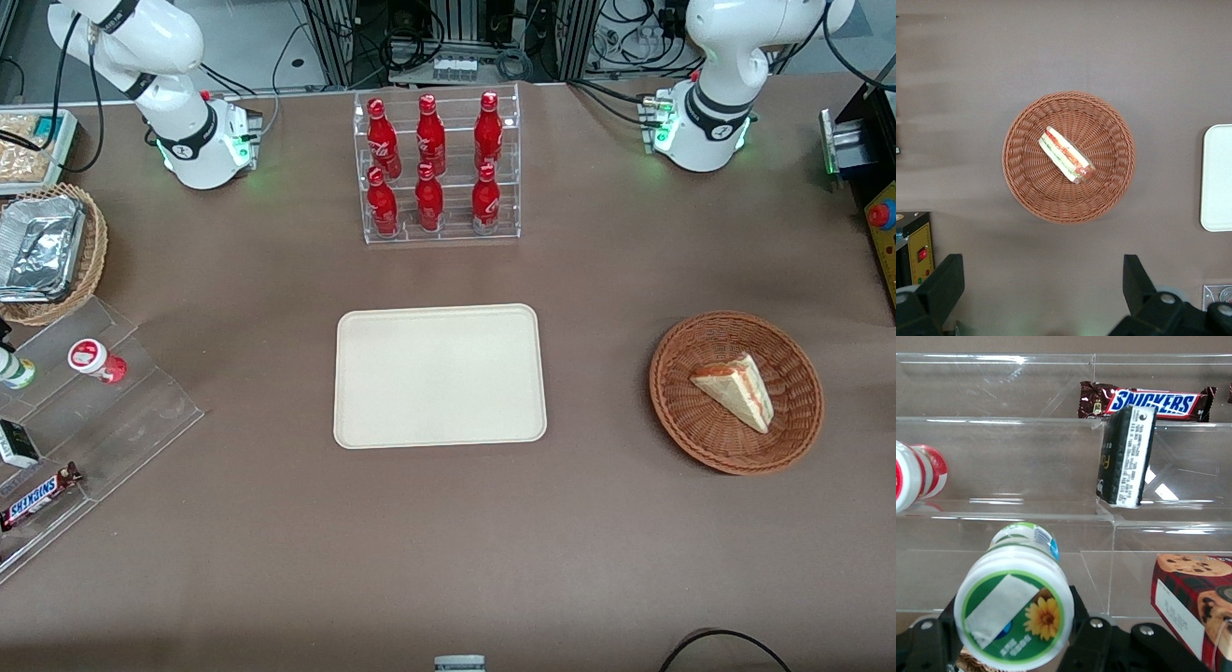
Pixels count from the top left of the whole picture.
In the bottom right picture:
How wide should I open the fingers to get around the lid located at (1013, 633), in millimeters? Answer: It's about 53 mm across.
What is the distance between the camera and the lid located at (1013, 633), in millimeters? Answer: Estimated at 118 mm.
